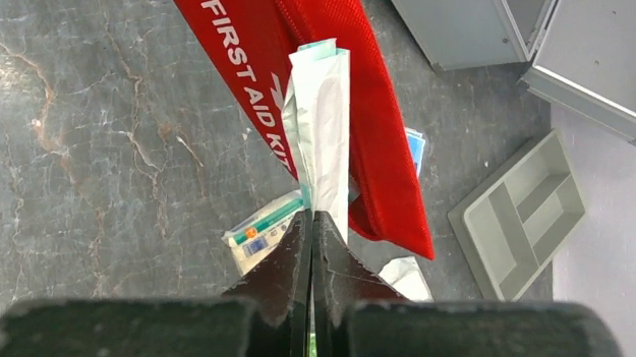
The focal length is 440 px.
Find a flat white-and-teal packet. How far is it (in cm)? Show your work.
Position in the image: (322, 119)
Opposite edges: (287, 139), (349, 139)
Size in the image = 349 - 287 = 62 px
Real size ≈ 2.1 cm
Distance = focal length · real size / size in the image = 440 · 2.1 / 62 = 14.9 cm
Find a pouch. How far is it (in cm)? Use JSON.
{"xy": [235, 21], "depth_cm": 22.6}
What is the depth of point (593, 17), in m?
0.533
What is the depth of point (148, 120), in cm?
36.9
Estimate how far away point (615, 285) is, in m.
0.604
